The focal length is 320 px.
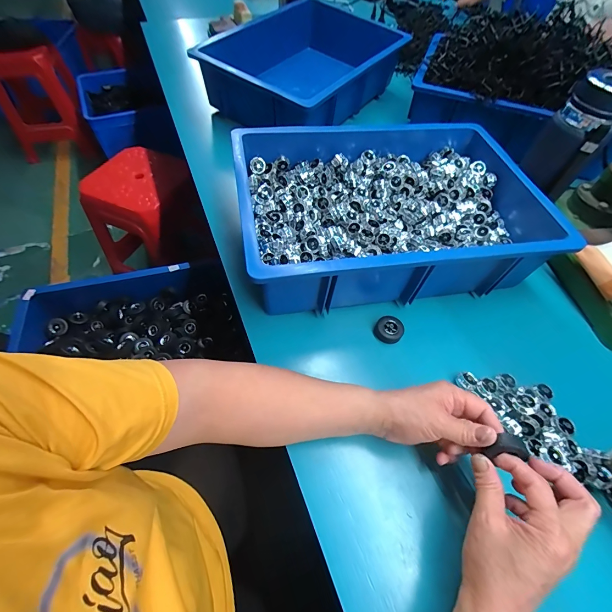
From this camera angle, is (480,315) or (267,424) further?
(480,315)

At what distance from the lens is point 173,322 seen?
68.5 cm

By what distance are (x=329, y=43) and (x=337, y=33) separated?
0.037 m

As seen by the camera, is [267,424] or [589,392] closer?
[267,424]

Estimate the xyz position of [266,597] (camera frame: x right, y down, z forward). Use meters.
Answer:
(-0.055, 0.410, 0.451)

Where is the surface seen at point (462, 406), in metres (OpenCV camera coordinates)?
(0.162, 0.104, 0.331)

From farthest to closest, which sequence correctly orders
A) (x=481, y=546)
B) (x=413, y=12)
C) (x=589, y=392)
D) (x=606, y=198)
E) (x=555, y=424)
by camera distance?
(x=413, y=12) → (x=606, y=198) → (x=589, y=392) → (x=555, y=424) → (x=481, y=546)

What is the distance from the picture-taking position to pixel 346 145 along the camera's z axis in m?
0.597

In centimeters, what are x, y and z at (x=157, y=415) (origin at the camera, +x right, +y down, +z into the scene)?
(-12.9, 9.5, 28.0)

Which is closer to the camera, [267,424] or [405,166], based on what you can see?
[267,424]

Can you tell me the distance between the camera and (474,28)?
2.361 ft

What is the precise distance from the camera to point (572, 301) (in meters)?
0.506

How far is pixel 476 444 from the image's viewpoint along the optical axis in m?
0.307

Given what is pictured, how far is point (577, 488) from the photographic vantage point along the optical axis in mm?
272

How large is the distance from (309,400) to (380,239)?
0.948 feet

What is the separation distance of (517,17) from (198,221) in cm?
108.1

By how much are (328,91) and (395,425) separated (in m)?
0.637

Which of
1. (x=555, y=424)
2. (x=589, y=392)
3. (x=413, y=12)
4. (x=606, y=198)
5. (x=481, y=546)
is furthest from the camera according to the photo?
(x=413, y=12)

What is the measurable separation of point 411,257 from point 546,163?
0.318 metres

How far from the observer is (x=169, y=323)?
685mm

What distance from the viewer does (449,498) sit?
1.127ft

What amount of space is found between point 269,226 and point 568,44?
0.717 metres

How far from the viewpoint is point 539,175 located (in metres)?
0.512
